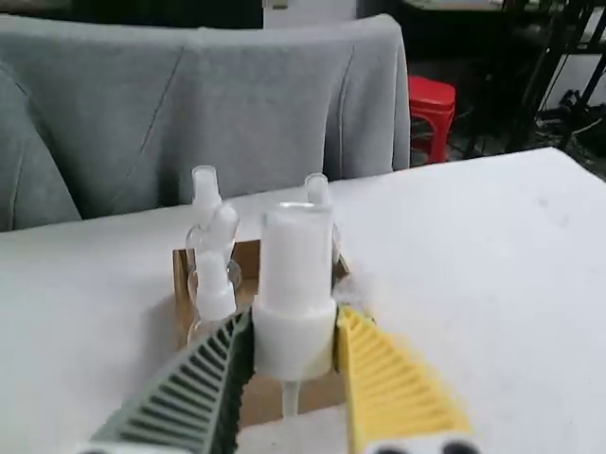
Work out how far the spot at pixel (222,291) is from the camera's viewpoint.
The depth is 26 centimetres.
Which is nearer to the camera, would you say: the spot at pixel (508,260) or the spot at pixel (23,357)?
The spot at pixel (23,357), it seems.
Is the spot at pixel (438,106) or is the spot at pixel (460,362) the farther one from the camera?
The spot at pixel (438,106) is further away.
